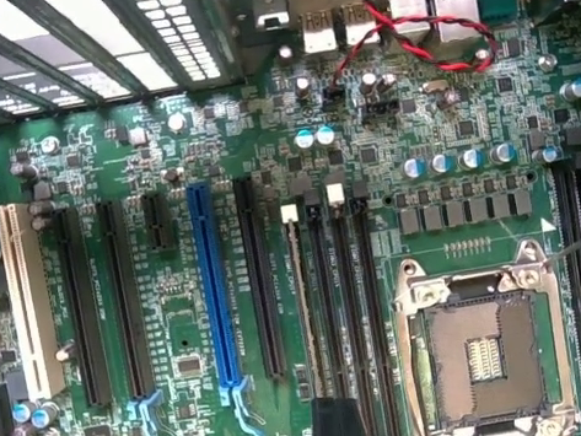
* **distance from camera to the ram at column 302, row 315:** 219 mm.
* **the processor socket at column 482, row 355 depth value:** 219 mm.
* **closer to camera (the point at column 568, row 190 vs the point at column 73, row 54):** The point at column 73, row 54.
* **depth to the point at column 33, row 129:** 221 mm.
